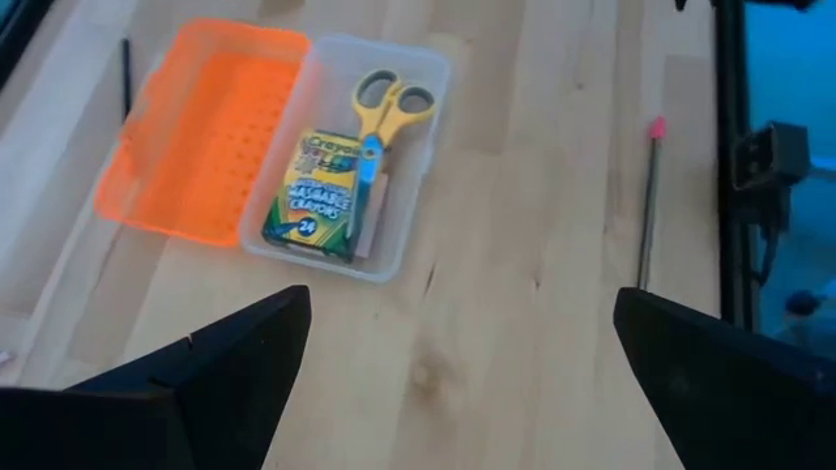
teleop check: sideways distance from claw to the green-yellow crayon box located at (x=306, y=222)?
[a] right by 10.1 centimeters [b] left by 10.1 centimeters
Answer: [b]
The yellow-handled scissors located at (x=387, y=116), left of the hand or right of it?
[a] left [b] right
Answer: [a]
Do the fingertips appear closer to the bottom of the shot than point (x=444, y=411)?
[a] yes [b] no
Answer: [b]
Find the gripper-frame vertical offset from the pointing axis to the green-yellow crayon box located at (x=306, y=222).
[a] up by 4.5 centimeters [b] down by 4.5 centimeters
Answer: [b]
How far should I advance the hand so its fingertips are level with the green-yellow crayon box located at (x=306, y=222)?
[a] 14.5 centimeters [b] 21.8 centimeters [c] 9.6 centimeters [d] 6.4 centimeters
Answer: [b]
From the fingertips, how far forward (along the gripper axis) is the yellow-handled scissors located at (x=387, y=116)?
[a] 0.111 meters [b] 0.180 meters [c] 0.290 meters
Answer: [c]
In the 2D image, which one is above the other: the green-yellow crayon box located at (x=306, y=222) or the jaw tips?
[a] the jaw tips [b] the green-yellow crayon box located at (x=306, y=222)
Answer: [b]
